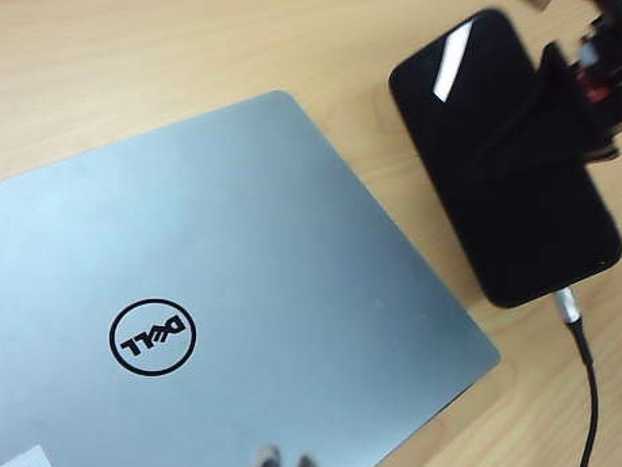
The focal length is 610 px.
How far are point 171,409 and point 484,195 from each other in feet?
0.67

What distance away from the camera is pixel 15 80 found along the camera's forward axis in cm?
39.1

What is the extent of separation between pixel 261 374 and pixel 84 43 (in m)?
0.26

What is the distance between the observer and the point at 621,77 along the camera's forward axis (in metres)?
0.29

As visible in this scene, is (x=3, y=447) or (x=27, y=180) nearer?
(x=3, y=447)

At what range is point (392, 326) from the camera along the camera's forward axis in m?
0.34

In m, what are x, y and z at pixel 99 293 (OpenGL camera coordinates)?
(-0.104, -0.029, -0.311)

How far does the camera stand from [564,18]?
610 mm

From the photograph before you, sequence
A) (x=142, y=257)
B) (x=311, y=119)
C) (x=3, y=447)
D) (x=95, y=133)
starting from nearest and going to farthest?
(x=3, y=447)
(x=142, y=257)
(x=95, y=133)
(x=311, y=119)

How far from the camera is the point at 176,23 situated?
455 mm

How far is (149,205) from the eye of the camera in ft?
1.13

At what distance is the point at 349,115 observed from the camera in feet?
1.49

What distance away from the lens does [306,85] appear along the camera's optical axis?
0.46 metres

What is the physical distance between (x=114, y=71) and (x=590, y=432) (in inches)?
14.93

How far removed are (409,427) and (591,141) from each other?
6.79 inches

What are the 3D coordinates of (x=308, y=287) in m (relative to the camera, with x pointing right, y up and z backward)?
(-0.001, -0.030, -0.344)

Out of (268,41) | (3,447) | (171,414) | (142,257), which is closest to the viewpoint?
(3,447)

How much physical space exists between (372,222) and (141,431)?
17.9 centimetres

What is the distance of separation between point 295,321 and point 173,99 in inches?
7.15

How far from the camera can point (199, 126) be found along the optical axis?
383 mm

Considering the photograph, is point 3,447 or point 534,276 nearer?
point 3,447

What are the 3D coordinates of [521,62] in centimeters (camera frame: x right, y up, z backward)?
(12.2, 9.9, -35.1)

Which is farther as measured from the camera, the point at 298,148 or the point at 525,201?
the point at 298,148
